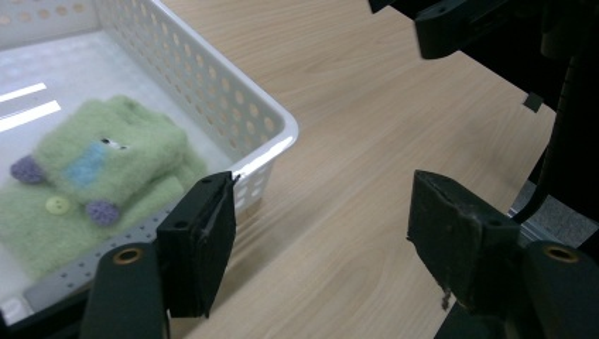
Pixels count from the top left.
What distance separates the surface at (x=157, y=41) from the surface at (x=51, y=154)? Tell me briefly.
It comes to 13.2 centimetres.
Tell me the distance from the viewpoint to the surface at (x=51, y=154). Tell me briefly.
About 17.2 centimetres.
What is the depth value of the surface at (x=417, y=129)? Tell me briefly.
The camera is 34.3 centimetres from the surface at (x=417, y=129).
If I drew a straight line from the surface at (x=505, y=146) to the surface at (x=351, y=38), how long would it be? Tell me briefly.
roughly 24.1 centimetres
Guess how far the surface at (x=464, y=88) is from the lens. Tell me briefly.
The depth is 41.9 centimetres.
